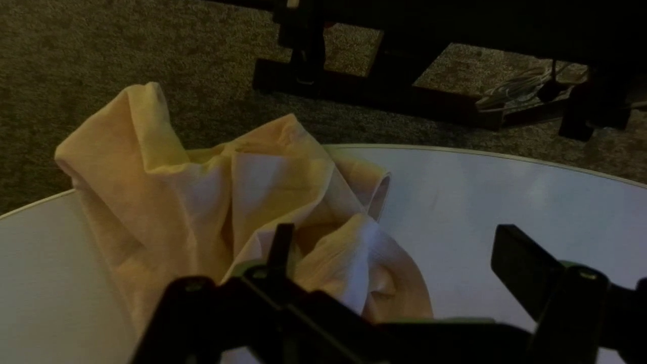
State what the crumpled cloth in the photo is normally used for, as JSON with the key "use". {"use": "wiping or drying things"}
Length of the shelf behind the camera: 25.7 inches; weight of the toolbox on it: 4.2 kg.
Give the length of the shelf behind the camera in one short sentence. The shelf behind the camera is 25.7 inches long.
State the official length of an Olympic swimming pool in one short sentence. An Olympic swimming pool is 50 metres long.
Next, the distance between the speckled carpet at (126, 40) and the crumpled towel at (151, 218). (in cm) Round it. I'd say 96 centimetres.
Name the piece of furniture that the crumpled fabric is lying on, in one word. Table
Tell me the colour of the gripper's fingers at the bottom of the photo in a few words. Black or very dark
